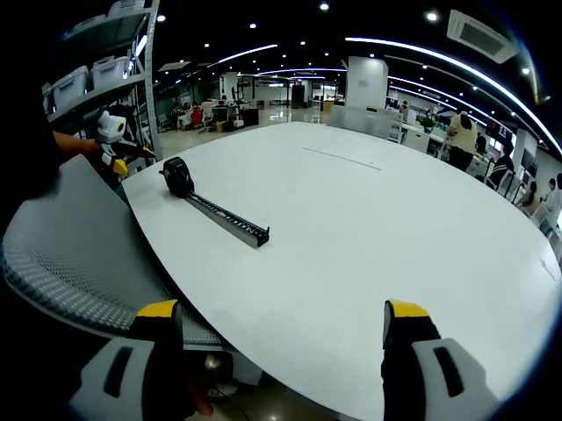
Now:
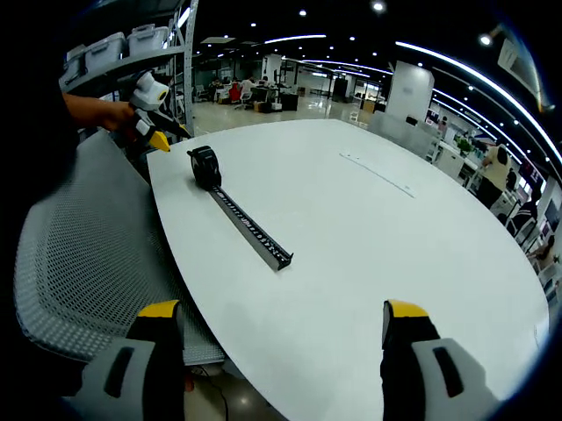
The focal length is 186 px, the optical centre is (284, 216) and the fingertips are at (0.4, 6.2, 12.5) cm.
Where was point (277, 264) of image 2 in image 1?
[256, 241]
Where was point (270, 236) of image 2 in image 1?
[245, 219]
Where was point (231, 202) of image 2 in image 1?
[205, 201]
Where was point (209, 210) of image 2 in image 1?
[186, 213]
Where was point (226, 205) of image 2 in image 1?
[201, 205]
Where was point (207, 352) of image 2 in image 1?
[207, 341]
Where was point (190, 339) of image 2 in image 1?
[189, 334]
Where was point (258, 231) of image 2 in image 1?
[234, 218]
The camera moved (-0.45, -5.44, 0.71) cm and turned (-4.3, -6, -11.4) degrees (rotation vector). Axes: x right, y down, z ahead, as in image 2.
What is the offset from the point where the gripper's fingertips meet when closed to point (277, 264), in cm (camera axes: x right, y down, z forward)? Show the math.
Match in image 1: (256, 241)
Lens distortion: small
Corrected for the turn = (256, 241) rotated by (4.3, 6, 11.4) degrees = (273, 223)
Disparity in y = 223 - 264 = -41 px
Pixels from centre = 223 - 216 = 7 px
Depth = (focal length * move down - pixels from centre * move ahead) / disparity = (186 * (-5.44) - 7 * 0.71) / (-41) = (-1011.84 - 4.97) / (-41) = -1016.81 / (-41) = 24.8 cm
Right of the camera ≈ -0.9 cm
Down from the camera ≈ 6.7 cm
Offset = (right, down, depth) - fingertips = (-0.9, 6.7, 24.8) - (0.4, 6.2, 12.5) = (-1.3, 0.5, 12.3) cm
Between the fingers? no
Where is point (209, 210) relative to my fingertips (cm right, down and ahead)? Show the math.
Match in image 1: (186, 213)
Lens distortion: too large to triangulate
Estimated depth ≈ 33.6 cm
Right of the camera ≈ -14.4 cm
Down from the camera ≈ -1.1 cm
Offset = (right, down, depth) - fingertips = (-14.4, -1.1, 33.6) - (0.4, 6.2, 12.5) = (-14.8, -7.3, 21.1) cm
Between the fingers? no
